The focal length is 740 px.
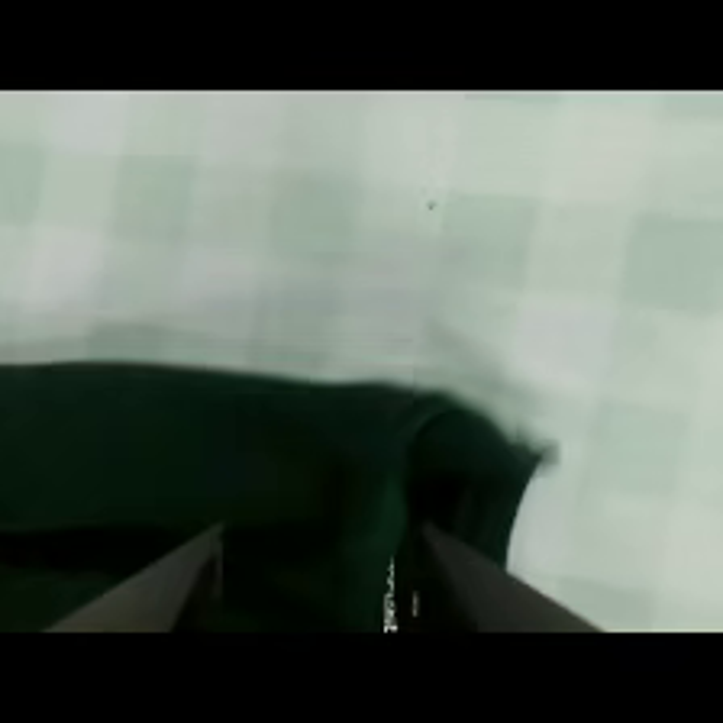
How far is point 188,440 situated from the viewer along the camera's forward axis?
0.324 metres

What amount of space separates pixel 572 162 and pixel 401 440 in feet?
0.459

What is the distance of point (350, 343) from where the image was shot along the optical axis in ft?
1.097

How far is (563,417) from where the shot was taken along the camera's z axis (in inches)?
12.47

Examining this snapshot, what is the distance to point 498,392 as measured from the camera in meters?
0.322

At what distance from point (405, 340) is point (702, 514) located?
142mm

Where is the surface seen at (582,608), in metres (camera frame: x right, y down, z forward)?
(0.115, 0.088, 0.317)

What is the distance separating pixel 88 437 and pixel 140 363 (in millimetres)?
43

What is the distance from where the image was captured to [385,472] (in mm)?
315

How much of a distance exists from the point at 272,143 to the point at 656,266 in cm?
17.7

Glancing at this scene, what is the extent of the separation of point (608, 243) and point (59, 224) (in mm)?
254

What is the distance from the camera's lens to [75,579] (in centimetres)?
33.6

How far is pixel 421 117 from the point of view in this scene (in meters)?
0.330

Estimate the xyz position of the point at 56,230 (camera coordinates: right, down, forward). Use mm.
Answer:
(-125, -84, 362)

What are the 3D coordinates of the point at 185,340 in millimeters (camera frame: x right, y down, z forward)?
(-60, -29, 349)

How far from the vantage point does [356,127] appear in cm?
33.6

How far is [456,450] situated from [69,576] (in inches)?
7.20

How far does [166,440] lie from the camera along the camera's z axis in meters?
0.326
